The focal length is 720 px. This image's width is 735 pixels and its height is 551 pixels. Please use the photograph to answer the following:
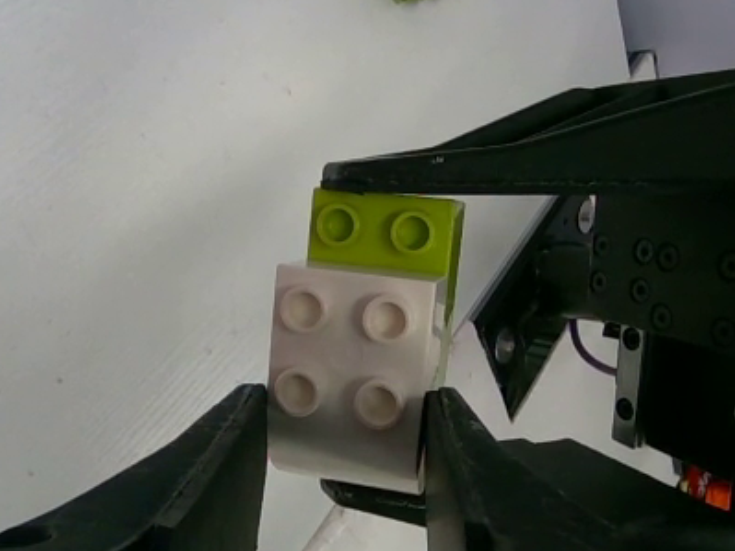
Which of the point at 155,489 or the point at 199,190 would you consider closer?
the point at 155,489

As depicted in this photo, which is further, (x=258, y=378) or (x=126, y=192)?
(x=258, y=378)

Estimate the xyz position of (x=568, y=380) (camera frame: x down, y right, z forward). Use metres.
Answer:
(0.100, 0.191, 0.681)

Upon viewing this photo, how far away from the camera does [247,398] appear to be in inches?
5.26

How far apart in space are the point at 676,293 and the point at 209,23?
25.1 cm

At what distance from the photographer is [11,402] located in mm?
282

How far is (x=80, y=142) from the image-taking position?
0.295 metres

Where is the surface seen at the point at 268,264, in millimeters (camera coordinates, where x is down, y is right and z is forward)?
(-5, -52, 379)

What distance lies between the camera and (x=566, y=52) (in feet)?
1.987

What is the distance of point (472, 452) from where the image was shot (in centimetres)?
10.4

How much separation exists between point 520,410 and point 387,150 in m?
0.282

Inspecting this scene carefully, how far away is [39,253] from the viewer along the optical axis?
286mm

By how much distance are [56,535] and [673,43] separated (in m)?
0.774

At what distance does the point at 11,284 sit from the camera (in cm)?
27.9

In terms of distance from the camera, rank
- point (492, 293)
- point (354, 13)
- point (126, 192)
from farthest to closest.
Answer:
point (492, 293) → point (354, 13) → point (126, 192)

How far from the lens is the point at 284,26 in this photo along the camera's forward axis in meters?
0.372

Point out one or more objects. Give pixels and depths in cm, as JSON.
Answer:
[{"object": "lime brick", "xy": [387, 233], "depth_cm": 15.0}]

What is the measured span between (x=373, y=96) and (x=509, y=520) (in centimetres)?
37.3
